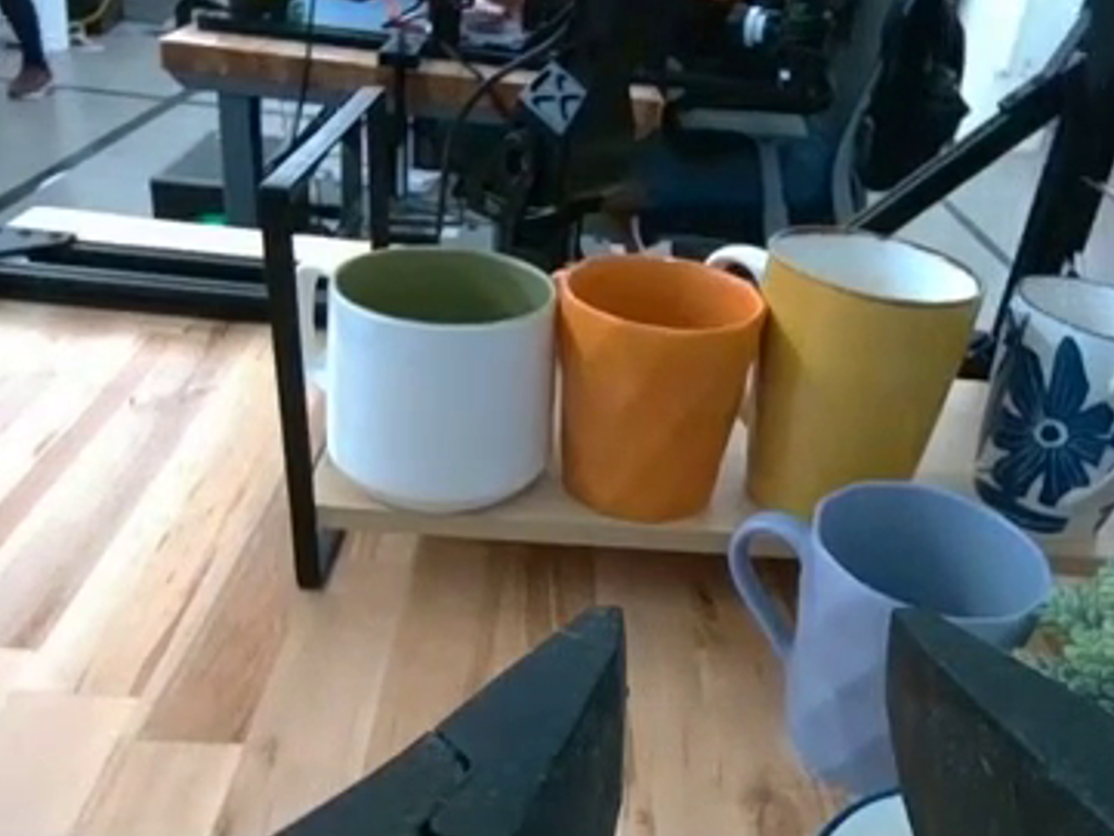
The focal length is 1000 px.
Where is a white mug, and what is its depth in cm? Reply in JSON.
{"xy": [436, 365], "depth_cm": 39.1}
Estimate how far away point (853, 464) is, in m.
0.441
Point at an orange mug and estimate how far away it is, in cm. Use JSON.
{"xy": [668, 365], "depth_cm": 40.2}
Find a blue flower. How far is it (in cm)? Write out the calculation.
Position in the image: (1053, 427)
Edges: (1001, 410), (1110, 432)
Size in pixels = √((1110 − 1001)² + (432 − 410)²) = 111 px
Actual size ≈ 5.0 cm
Distance = focal length × actual size ÷ size in pixels = 1000 × 5.0 ÷ 111 = 45.0 cm
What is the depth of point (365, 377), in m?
0.400
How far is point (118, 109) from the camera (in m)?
4.340
